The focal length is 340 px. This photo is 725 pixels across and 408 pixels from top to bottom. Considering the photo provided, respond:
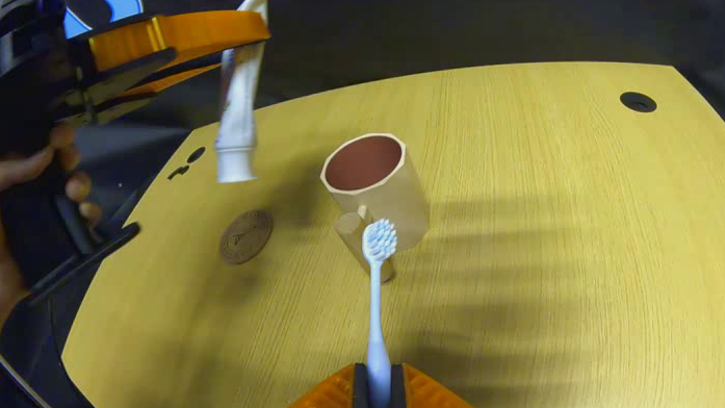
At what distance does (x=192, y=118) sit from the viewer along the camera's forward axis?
0.747 metres

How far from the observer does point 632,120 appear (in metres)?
0.291

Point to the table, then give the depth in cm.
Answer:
(592, 274), 21.1 cm

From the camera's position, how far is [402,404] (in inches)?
3.83

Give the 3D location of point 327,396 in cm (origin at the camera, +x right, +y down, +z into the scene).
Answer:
(-1.4, 7.9, 10.3)

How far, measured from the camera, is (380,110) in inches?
19.85

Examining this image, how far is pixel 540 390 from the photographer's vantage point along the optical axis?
0.559ft

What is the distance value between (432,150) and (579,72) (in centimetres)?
28.6

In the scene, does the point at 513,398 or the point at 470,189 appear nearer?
the point at 513,398

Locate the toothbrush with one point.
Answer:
[377, 305]

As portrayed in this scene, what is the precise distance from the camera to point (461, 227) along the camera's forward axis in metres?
0.296

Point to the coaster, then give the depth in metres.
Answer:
[244,237], 0.421 metres

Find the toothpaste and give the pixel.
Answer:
(236, 118)

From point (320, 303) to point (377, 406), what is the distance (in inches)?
7.84

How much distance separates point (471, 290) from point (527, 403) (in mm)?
112

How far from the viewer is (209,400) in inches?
10.37

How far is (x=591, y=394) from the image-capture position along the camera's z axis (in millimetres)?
150

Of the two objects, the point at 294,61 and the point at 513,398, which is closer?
the point at 513,398

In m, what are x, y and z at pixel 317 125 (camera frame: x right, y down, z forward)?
(-0.076, -0.152, 0.552)

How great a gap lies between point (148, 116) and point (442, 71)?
732 millimetres

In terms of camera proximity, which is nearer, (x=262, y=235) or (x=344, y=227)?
(x=344, y=227)
